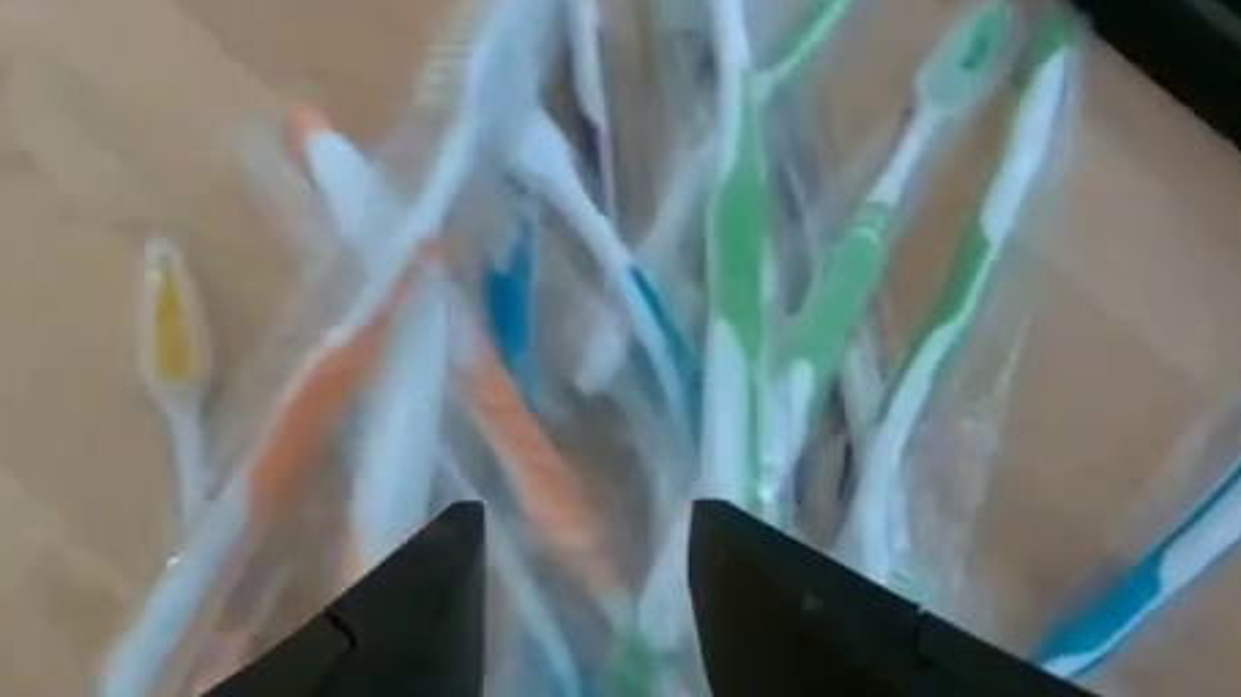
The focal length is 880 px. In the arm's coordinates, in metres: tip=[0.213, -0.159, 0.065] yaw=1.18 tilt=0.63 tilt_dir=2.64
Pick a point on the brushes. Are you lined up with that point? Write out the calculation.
Brushes: at (717, 244)
Going straight down, the gripper lands at: (529, 564)
Error right in the picture ≈ 0.037 m
Error up in the picture ≈ 0.063 m
Picture right, in the arm's axes = (cos(yaw), sin(yaw)) = (cos(1.18), sin(1.18)) = (0.381, 0.925)
Picture up, in the arm's axes = (-sin(yaw), cos(yaw)) = (-0.925, 0.381)
Move = error right × picture right + error up × picture up = 0.037 × (0.381, 0.925) + 0.063 × (-0.925, 0.381) = (-0.044, 0.058) m
Goal = tip + move = (0.213, -0.159) + (-0.044, 0.058) = (0.169, -0.101) m
Length of the move = √((-0.044)² + 0.058²) = 0.073 m
Lined up (within 0.02 m)? 0.073 ≥ 0.02, so no
